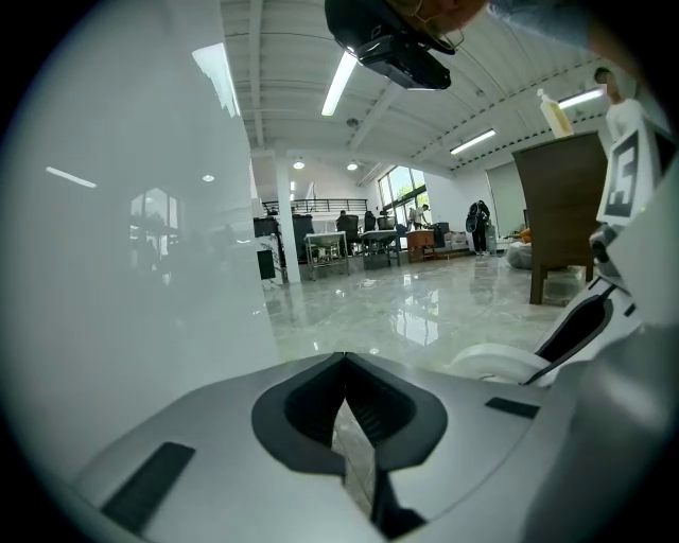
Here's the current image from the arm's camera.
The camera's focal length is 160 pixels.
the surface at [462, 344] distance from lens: 41.5 cm.
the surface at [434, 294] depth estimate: 99.5 cm.
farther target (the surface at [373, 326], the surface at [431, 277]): The surface at [431, 277].
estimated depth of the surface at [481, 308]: 63.0 cm.
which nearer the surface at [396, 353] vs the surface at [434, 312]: The surface at [396, 353].
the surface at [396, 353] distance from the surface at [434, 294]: 72.2 cm.
